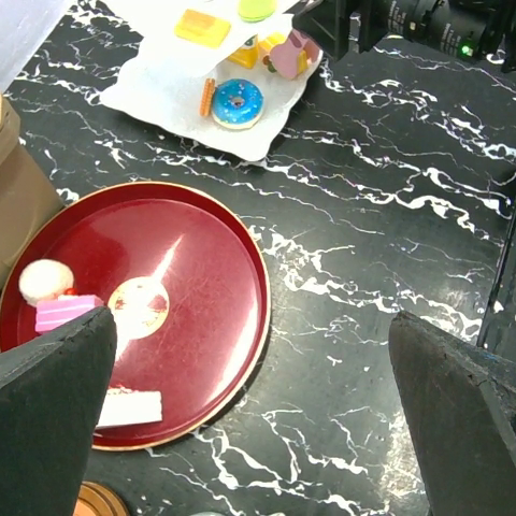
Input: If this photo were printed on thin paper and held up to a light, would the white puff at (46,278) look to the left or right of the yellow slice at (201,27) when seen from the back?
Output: right
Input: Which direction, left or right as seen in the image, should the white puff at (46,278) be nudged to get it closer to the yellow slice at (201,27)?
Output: right
